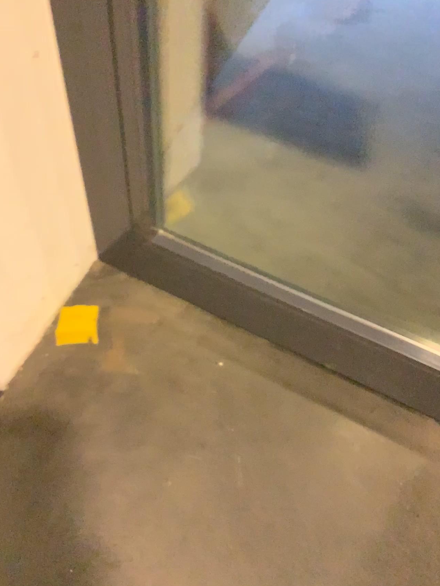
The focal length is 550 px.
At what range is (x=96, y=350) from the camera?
4.81 feet

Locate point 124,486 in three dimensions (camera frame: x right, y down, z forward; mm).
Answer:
(-214, 435, 1251)

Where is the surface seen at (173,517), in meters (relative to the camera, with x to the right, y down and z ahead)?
(-0.10, 0.49, 1.22)

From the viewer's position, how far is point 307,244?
175cm

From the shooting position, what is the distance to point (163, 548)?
1.18m

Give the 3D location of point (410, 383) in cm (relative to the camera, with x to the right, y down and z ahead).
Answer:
(46, 22, 136)

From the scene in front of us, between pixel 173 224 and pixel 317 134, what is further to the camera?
pixel 317 134

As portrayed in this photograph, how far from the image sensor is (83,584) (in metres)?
1.13

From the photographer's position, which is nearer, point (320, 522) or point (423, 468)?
point (320, 522)

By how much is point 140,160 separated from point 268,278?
1.39 feet

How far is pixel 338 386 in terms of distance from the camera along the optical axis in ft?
4.72

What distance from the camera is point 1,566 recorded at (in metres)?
1.15

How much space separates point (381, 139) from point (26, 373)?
1511mm

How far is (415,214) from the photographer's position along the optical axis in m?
1.86

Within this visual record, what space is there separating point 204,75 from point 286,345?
957 mm

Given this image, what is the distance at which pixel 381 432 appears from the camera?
1.37 m

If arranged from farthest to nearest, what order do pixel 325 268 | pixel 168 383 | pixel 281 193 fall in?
1. pixel 281 193
2. pixel 325 268
3. pixel 168 383

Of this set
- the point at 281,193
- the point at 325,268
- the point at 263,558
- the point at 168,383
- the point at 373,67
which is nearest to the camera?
the point at 263,558

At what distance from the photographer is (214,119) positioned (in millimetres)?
2092

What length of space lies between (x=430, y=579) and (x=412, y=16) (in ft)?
8.19

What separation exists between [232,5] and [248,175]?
33.8 inches

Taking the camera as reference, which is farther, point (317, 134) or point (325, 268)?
point (317, 134)

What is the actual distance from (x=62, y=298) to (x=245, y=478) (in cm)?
68
